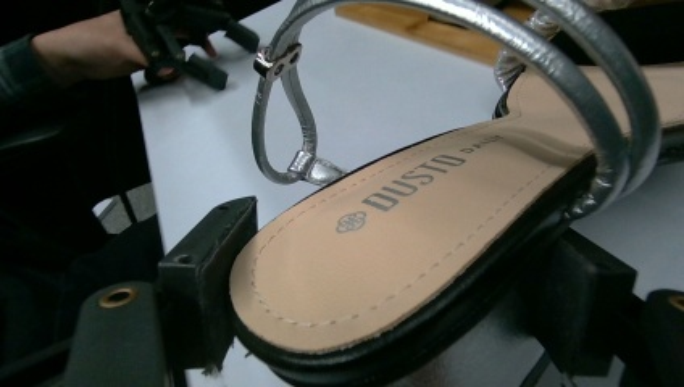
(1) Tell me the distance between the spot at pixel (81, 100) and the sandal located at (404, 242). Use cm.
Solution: Between the spot at pixel (81, 100) and the sandal located at (404, 242), the distance is 48.7 cm.
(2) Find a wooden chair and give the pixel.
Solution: I can't answer that: there isn't a wooden chair in the photo.
